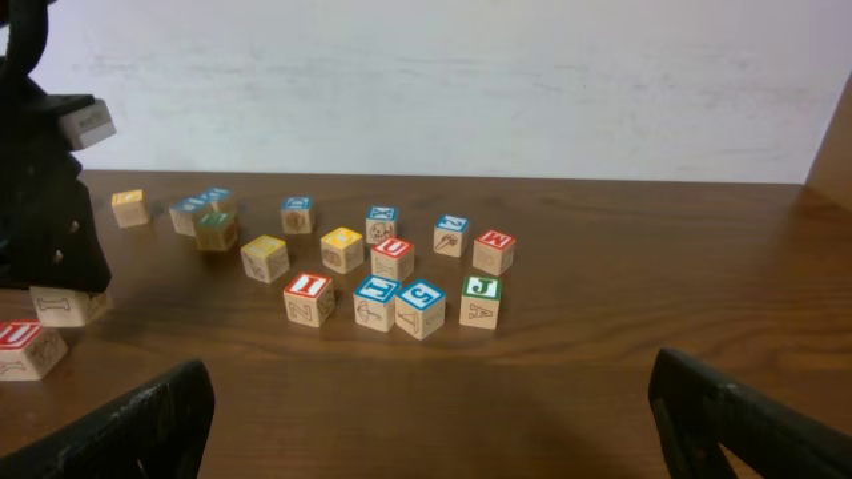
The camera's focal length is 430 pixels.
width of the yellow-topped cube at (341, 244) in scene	3.9 centimetres
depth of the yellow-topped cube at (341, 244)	40.0 centimetres
